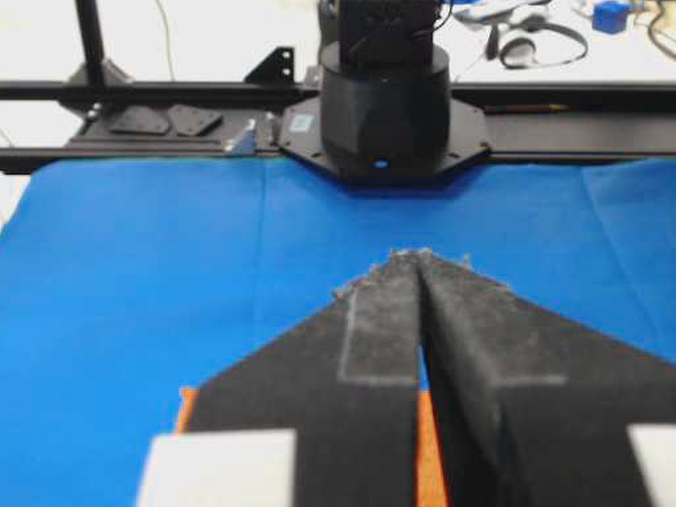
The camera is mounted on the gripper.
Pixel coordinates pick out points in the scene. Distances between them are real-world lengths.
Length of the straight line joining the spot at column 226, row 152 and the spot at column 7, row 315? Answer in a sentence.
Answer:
A string stretched from the spot at column 226, row 152 to the spot at column 7, row 315 would measure 26.2 centimetres.
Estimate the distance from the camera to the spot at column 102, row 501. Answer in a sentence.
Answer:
The distance between the lens and the spot at column 102, row 501 is 7.7 centimetres.
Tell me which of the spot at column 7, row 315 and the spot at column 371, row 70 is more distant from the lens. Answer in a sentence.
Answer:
In this photo, of the spot at column 7, row 315 and the spot at column 371, row 70, the more distant one is the spot at column 371, row 70.
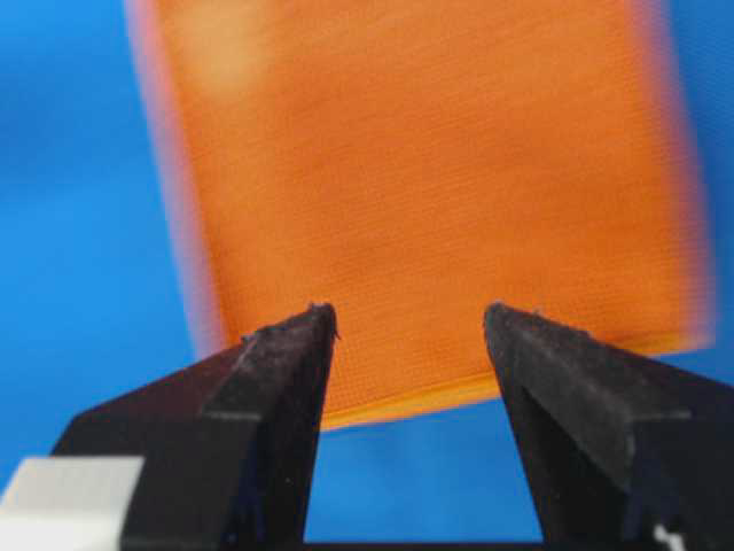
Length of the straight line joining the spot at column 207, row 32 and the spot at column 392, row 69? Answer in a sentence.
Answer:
A string stretched from the spot at column 207, row 32 to the spot at column 392, row 69 would measure 6.4 centimetres.
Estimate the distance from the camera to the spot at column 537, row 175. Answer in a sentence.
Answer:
The distance between the lens and the spot at column 537, row 175 is 20.9 centimetres.
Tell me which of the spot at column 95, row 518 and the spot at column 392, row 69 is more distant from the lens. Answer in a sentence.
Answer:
In this photo, of the spot at column 95, row 518 and the spot at column 392, row 69, the more distant one is the spot at column 392, row 69.
